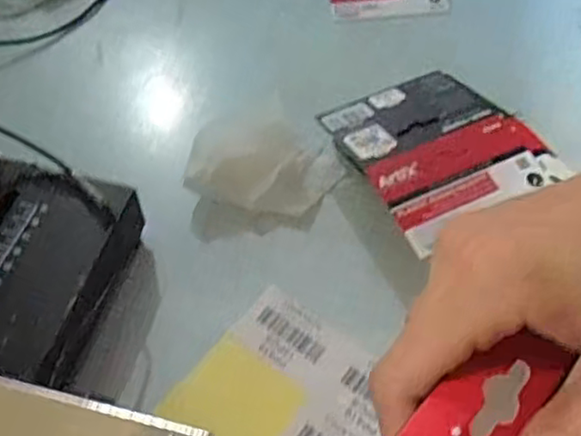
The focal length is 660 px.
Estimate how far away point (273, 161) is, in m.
0.422
